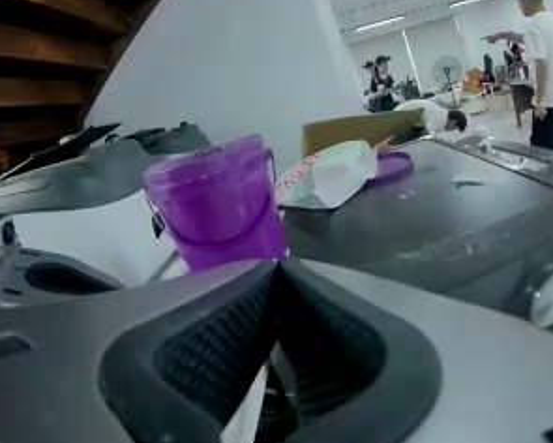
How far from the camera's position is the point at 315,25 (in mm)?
1348

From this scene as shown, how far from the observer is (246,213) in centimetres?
32.7

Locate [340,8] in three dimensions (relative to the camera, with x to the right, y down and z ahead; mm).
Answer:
(875, -2787, 2980)

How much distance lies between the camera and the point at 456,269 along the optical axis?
0.835ft

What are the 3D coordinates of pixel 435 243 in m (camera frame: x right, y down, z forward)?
(0.177, 0.033, 0.303)

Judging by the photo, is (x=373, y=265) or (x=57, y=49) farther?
(x=57, y=49)

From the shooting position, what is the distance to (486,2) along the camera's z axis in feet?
9.56

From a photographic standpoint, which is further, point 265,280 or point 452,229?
point 452,229

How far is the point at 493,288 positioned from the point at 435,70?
14.842ft

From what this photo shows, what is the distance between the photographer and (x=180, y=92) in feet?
5.00

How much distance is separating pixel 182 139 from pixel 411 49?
3.90 m

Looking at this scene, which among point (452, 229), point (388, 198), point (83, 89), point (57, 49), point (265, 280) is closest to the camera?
point (265, 280)

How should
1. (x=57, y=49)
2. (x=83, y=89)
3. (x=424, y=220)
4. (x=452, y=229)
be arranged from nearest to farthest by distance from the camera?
(x=452, y=229) → (x=424, y=220) → (x=57, y=49) → (x=83, y=89)

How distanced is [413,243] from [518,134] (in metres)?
4.18

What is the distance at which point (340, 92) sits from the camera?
5.019 ft

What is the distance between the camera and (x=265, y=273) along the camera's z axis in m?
0.11

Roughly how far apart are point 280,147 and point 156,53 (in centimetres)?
96.6

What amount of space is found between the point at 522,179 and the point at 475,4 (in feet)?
16.39

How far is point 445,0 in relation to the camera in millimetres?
2907

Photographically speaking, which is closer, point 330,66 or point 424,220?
point 424,220

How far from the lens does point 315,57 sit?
4.699 feet

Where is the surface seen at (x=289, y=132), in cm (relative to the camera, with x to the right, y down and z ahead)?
(7.8, -52.5, 163.0)

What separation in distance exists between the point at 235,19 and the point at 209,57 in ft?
0.90
